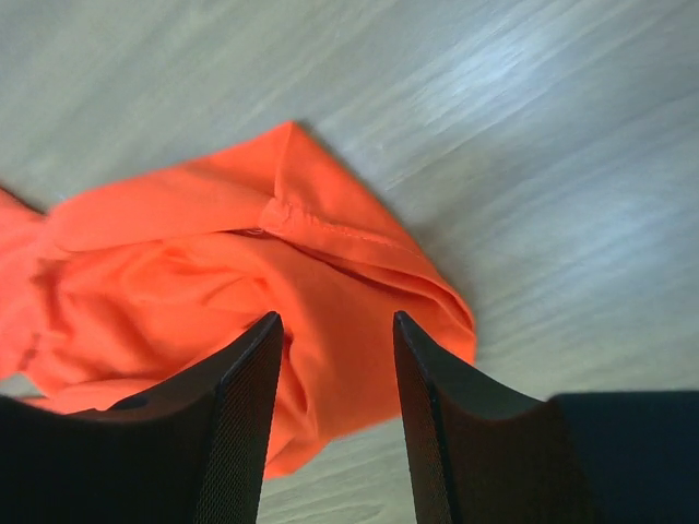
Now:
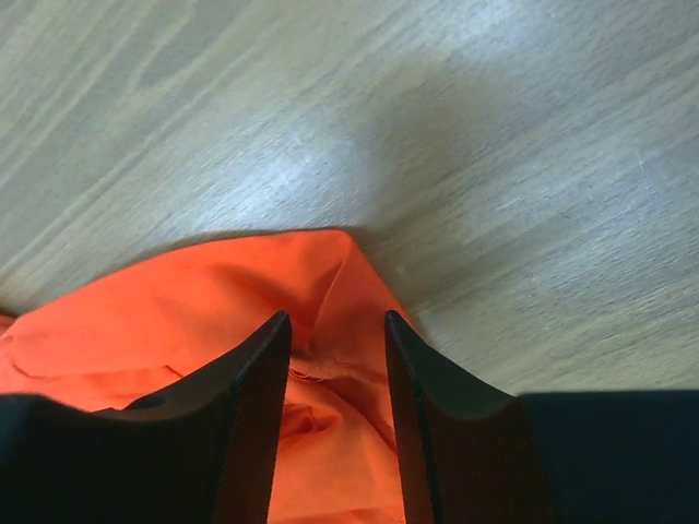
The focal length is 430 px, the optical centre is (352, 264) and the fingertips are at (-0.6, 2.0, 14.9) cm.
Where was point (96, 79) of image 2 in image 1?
[169, 5]
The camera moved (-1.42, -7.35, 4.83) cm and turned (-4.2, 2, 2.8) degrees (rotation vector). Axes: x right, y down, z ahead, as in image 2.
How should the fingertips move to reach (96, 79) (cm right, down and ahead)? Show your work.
Same point in image 1: (169, 5)
Lens distortion: small
With the camera's turn undone = (169, 5) rotated by (4.2, -2, -2.8) degrees = (127, -34)
Disparity in y = -34 - 79 = -113 px
Pixels from centre = -34 - 264 = -298 px
Depth = (focal length × move down - pixels from centre × move ahead) / disparity = (430 × (-7.35) - (-298) × 4.83) / (-113) = (-3160.5 - (-1439.34)) / (-113) = -1721.16 / (-113) = 15.2 cm
Right of the camera ≈ -9.2 cm
Down from the camera ≈ -6.6 cm
From the fingertips = (right, down, depth) - fingertips = (-9.2, -6.6, 15.2) - (-0.6, 2.0, 14.9) = (-8.6, -8.6, 0.3) cm
Between the fingers? no
